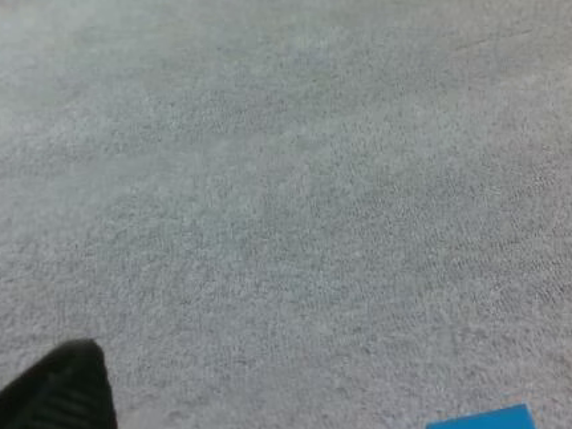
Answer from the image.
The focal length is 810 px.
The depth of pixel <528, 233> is 396 millimetres.
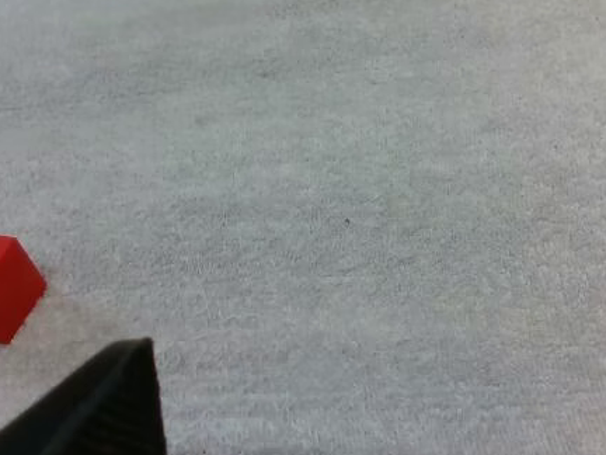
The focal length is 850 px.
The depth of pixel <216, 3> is 635 millimetres.
